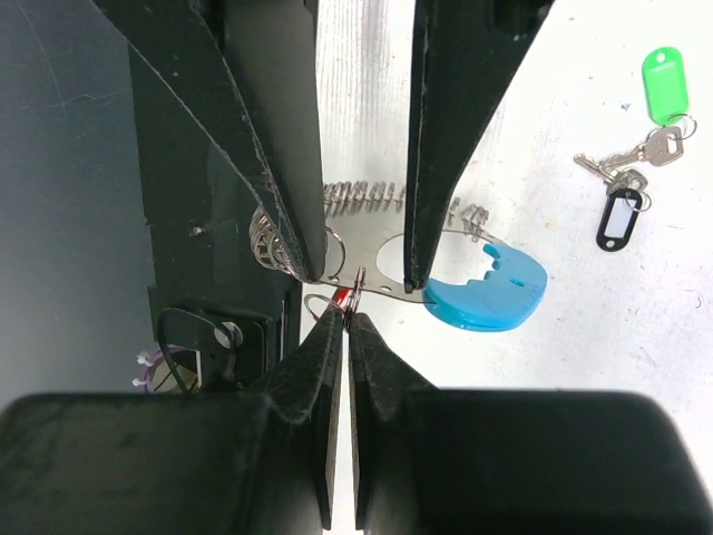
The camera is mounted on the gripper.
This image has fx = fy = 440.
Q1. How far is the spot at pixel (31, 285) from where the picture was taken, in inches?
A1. Estimated at 18.8 inches.

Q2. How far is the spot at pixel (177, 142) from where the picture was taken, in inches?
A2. Estimated at 14.8 inches.

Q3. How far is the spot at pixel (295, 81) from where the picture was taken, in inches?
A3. Estimated at 3.8 inches.

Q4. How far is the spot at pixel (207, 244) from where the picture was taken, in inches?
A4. Estimated at 16.0 inches.

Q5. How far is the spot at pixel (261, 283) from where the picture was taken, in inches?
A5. Estimated at 16.2 inches.

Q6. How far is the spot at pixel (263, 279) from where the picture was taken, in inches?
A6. Estimated at 16.1 inches.

